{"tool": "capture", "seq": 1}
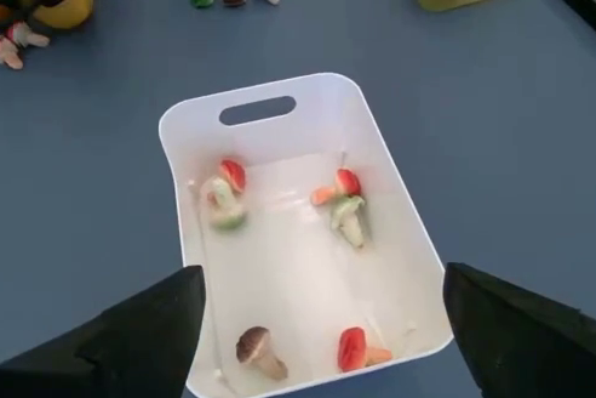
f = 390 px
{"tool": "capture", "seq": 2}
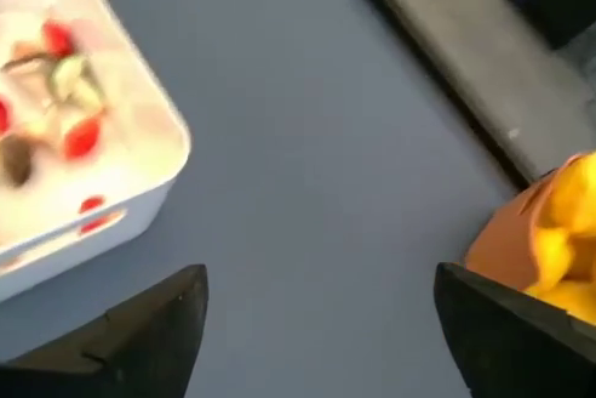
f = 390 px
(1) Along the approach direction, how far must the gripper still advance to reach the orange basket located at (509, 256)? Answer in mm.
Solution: Approximately 146 millimeters.
